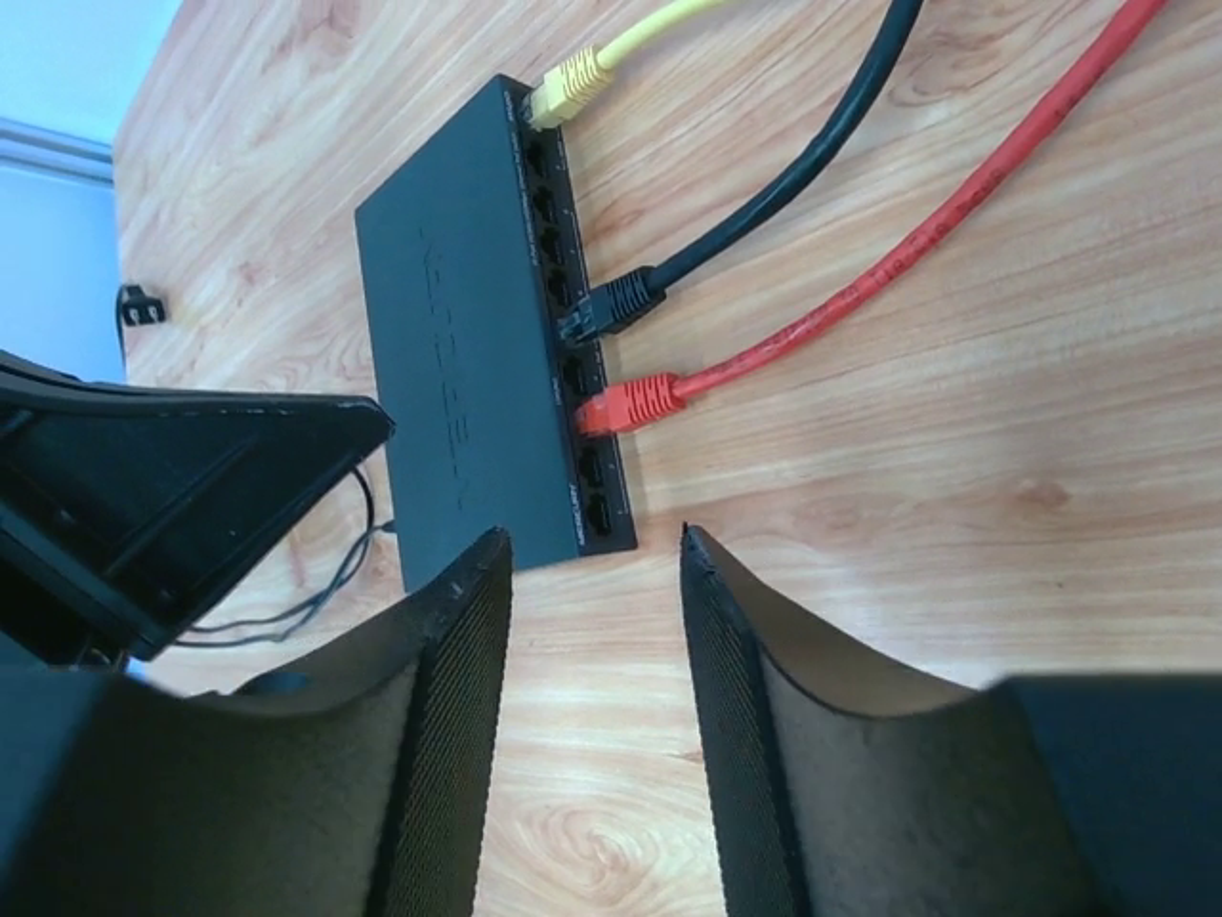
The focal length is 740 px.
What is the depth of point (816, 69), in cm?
18.7
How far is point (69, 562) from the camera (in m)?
0.172
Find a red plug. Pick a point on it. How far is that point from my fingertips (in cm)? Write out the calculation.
Where the fingertips would meet: at (597, 556), depth: about 14.9 cm
Red plug: at (631, 405), depth: about 21.1 cm
Ahead = object depth - fingertip depth = 21.1 - 14.9 = 6.2 cm
Right of the fingertips: about 0.9 cm
Down from the fingertips: about -3.4 cm
Total distance = sqrt(ahead^2 + right^2 + down^2) = sqrt(6.2^2 + 0.9^2 + (-3.4)^2) = 7.1 cm
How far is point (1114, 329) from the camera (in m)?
0.143
